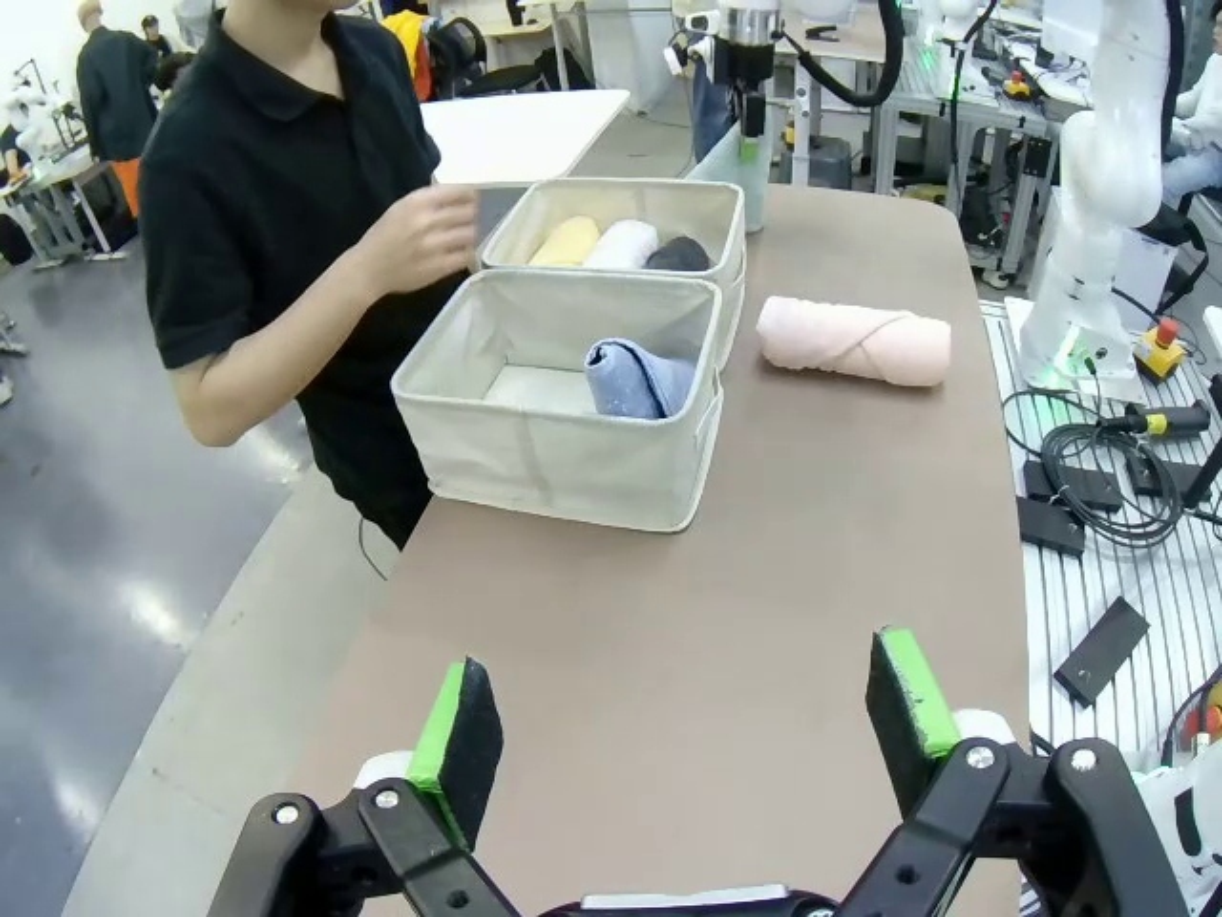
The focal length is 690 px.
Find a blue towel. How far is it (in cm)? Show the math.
Pixel: (634, 383)
Opposite edges: (635, 418), (642, 347)
Size in pixels = √((642 − 635)² + (418 − 347)²) = 71 px
True size ≈ 6.0 cm
Distance = focal length × true size / size in pixels = 690 × 6.0 / 71 = 58.3 cm
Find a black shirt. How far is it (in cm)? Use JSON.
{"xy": [117, 65], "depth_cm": 256.9}
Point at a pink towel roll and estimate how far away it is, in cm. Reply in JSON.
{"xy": [902, 348], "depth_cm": 70.5}
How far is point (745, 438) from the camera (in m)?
0.72
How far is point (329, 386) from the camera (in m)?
0.79
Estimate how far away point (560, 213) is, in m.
0.91
